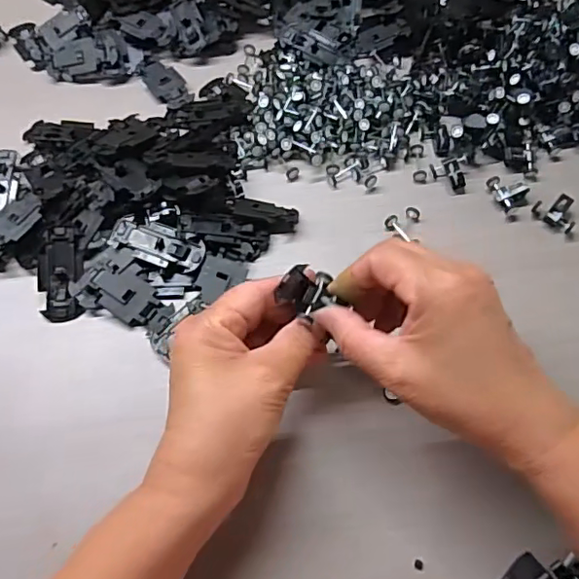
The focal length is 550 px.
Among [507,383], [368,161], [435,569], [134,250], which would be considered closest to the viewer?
[507,383]

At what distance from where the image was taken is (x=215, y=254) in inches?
15.17

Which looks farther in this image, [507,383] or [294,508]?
[294,508]

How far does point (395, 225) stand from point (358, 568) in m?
0.223

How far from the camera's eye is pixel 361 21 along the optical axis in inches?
19.68

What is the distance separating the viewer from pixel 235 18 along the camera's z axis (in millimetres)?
485

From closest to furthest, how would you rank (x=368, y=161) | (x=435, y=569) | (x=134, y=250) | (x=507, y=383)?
1. (x=507, y=383)
2. (x=435, y=569)
3. (x=134, y=250)
4. (x=368, y=161)

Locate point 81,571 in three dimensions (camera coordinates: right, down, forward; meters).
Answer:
(-0.091, 0.122, 0.254)

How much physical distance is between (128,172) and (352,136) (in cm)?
17.5

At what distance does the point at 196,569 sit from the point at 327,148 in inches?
11.72

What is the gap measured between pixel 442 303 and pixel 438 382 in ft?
0.124

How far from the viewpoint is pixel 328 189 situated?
423 mm

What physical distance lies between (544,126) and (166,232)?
317 millimetres

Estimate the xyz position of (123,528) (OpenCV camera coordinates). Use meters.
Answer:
(-0.074, 0.106, 0.258)

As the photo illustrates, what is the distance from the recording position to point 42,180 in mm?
410

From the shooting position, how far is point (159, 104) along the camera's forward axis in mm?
458

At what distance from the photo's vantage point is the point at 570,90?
42.3 cm

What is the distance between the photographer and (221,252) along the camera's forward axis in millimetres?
386

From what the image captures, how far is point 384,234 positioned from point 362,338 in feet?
0.443

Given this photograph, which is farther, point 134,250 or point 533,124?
point 533,124

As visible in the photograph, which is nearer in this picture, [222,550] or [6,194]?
[222,550]

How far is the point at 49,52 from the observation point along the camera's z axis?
1.569ft

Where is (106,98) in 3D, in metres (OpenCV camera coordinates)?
(-0.158, -0.167, 0.466)
